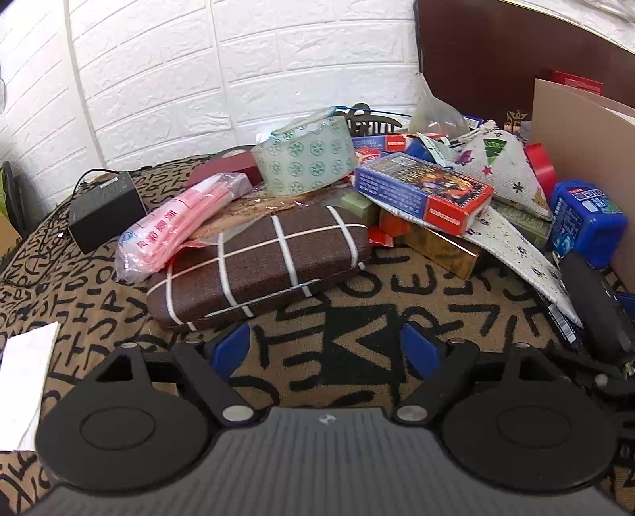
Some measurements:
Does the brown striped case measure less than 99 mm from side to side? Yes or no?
Yes.
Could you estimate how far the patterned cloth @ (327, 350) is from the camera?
Approximately 138 mm.
